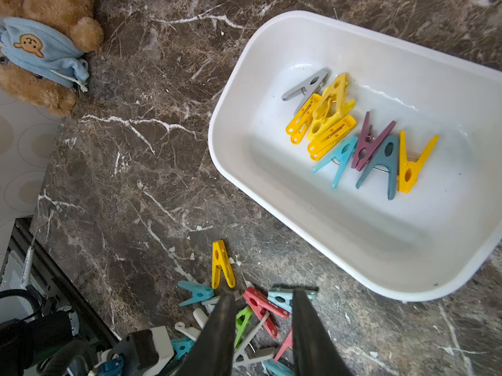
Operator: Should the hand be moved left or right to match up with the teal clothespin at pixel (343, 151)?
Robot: Right.
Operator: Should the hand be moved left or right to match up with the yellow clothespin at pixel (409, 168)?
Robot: Right.
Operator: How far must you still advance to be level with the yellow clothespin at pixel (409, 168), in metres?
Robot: 0.125 metres.
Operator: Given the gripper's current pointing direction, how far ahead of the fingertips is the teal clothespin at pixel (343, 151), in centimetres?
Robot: 15.8 centimetres.
